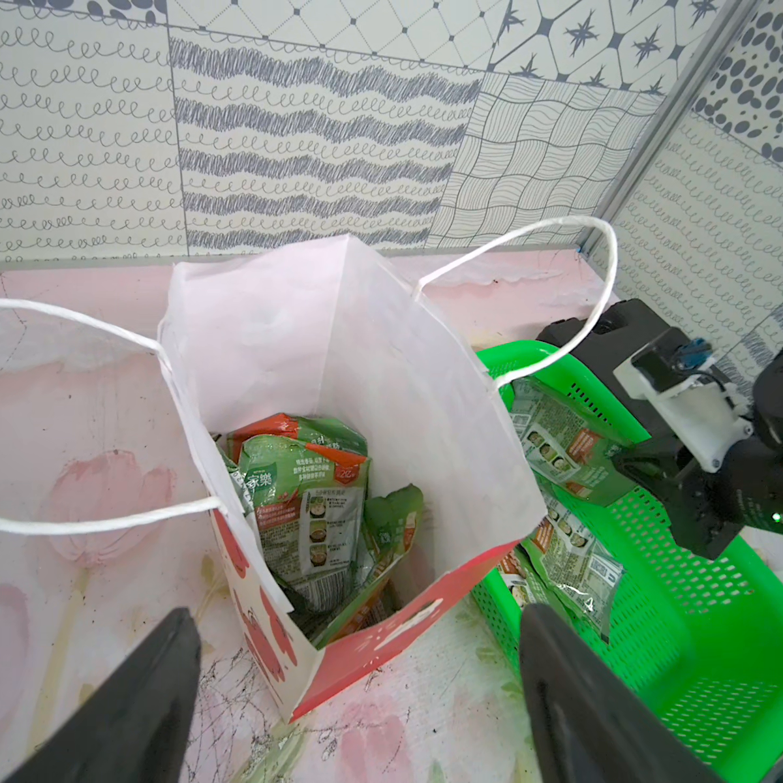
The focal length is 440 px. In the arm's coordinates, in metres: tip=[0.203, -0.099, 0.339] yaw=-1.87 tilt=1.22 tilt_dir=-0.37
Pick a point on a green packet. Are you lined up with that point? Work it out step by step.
Green packet: pixel (569, 447)
Where the gripper would land if it went straight down: (282, 760)
Error right in the image ≈ 0.246 m
Error up in the image ≈ 0.215 m
Image right, in the arm's axes = (cos(yaw), sin(yaw)) = (cos(-1.87), sin(-1.87)) = (-0.295, -0.956)
Image up, in the arm's axes = (-sin(yaw), cos(yaw)) = (0.956, -0.295)
Move = error right × image right + error up × image up = 0.246 × (-0.295, -0.956) + 0.215 × (0.956, -0.295) = (0.133, -0.299) m
New position = tip + move = (0.203, -0.099) + (0.133, -0.299) = (0.336, -0.398) m
Distance to move = √(0.133² + (-0.299)²) = 0.327 m
Lined up (within 0.02 m)? 0.327 ≥ 0.02, so no
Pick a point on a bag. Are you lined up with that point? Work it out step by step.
Bag: pixel (299, 330)
Where the gripper would land if it went straight down: (282, 760)
Error right in the image ≈ -0.023 m (measured parallel to the ground, though from here the point appears right of the landing spot)
Error up in the image ≈ 0.223 m
Image right, in the arm's axes = (cos(yaw), sin(yaw)) = (cos(-1.87), sin(-1.87)) = (-0.295, -0.956)
Image up, in the arm's axes = (-sin(yaw), cos(yaw)) = (0.956, -0.295)
Move = error right × image right + error up × image up = -0.023 × (-0.295, -0.956) + 0.223 × (0.956, -0.295) = (0.220, -0.044) m
New position = tip + move = (0.203, -0.099) + (0.220, -0.044) = (0.423, -0.143) m
Distance to move = √(0.220² + (-0.044)²) = 0.224 m
Lined up (within 0.02 m)? 0.224 ≥ 0.02, so no
